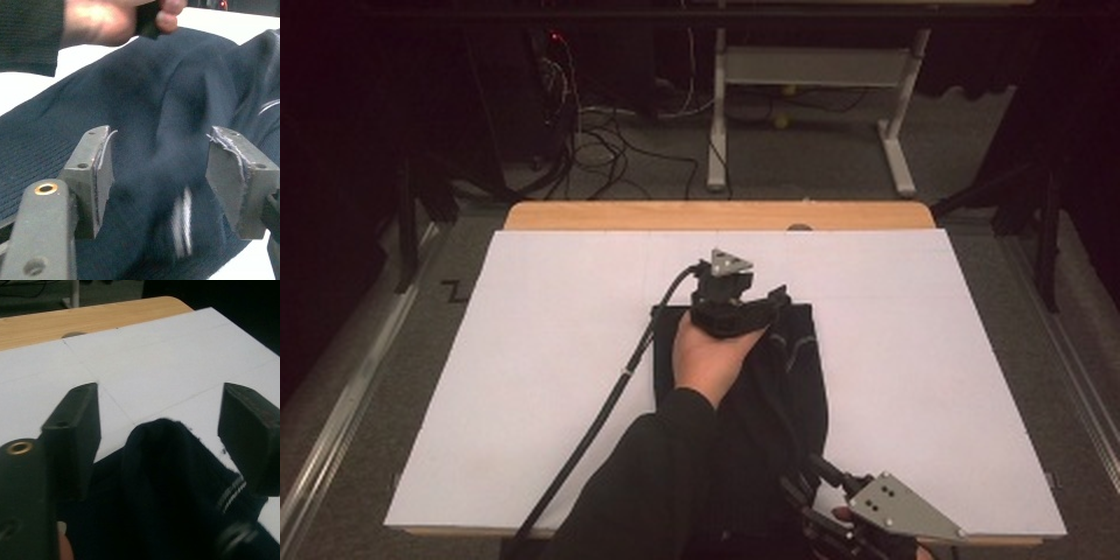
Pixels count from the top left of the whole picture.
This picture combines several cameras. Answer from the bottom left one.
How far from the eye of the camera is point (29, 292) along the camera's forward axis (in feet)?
5.691

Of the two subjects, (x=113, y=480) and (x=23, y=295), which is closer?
(x=113, y=480)

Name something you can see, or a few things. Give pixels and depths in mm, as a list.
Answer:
- garment (162,477): 195 mm

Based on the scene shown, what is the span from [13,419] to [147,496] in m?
0.135

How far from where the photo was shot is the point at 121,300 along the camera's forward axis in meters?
1.951

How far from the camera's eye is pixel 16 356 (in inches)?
10.98

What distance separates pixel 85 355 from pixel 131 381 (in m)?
0.067

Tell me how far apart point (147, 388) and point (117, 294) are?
6.495ft

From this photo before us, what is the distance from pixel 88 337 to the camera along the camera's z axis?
0.329 m

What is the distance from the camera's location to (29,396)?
245mm

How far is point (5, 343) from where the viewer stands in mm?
316

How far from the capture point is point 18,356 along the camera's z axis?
279 millimetres

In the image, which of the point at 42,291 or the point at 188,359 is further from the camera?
the point at 42,291

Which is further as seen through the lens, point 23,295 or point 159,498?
point 23,295

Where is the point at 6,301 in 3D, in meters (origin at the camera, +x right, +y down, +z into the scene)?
(-0.835, -0.741, 1.598)

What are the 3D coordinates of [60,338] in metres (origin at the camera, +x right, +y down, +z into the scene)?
(-0.108, -0.109, 0.344)

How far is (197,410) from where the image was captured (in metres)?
0.278

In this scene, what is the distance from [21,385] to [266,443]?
24.0cm
